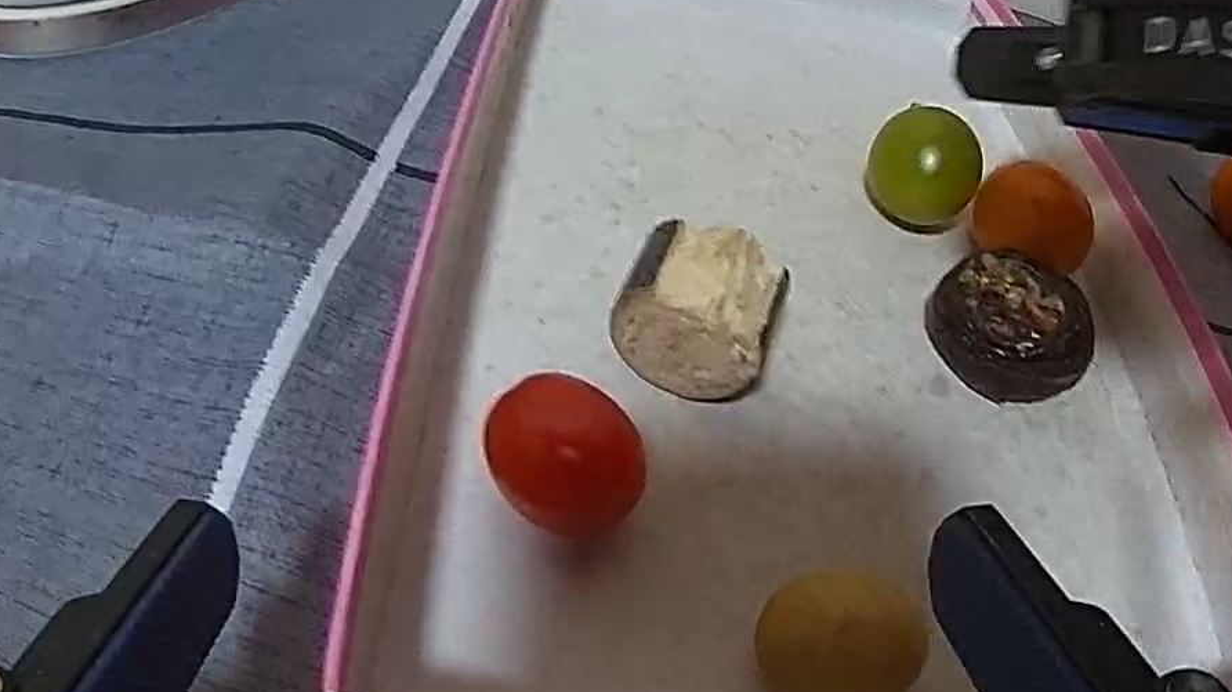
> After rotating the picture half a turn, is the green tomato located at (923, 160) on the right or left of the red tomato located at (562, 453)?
left
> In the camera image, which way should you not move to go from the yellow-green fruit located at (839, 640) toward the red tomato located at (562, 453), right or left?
right
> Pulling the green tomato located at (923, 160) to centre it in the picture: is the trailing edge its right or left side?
right
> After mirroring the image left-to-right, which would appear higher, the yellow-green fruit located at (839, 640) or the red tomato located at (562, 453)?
the red tomato
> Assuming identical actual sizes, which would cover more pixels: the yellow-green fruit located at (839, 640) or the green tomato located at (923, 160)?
the yellow-green fruit
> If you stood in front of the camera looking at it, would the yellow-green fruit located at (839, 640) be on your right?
no
